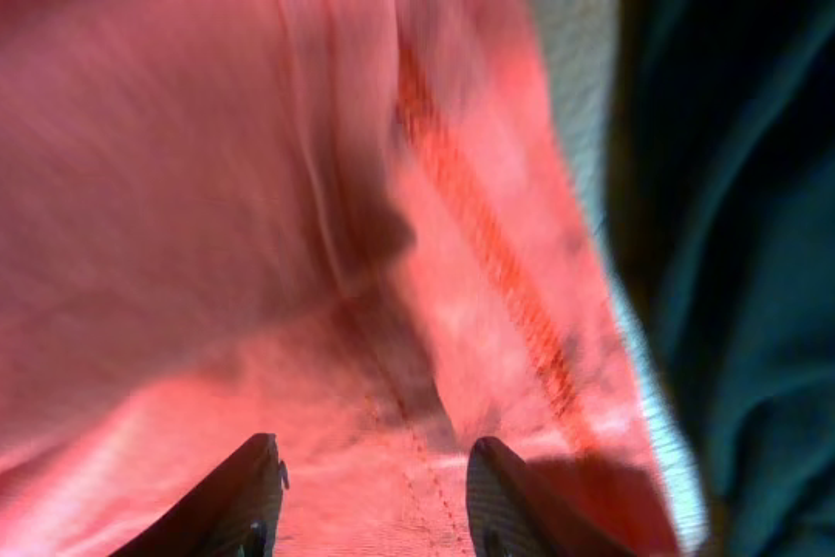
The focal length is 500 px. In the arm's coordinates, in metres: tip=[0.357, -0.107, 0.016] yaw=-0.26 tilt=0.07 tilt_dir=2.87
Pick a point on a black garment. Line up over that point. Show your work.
Black garment: at (753, 107)
Spot straight below the gripper: (379, 391)
Gap right in the image ≈ 0.056 m
Gap up in the image ≈ 0.063 m
Image right, in the arm's axes = (cos(yaw), sin(yaw)) = (cos(-0.26), sin(-0.26)) = (0.966, -0.257)
Image up, in the arm's axes = (-sin(yaw), cos(yaw)) = (0.257, 0.966)
Move = gap right · image right + gap up · image up = 0.056 · (0.966, -0.257) + 0.063 · (0.257, 0.966) = (0.070, 0.046) m
Goal = tip + move = (0.357, -0.107) + (0.070, 0.046) = (0.427, -0.061) m
Distance to move = √(0.070² + 0.046²) = 0.084 m
Already lined up (within 0.02 m)? 0.084 ≥ 0.02, so no
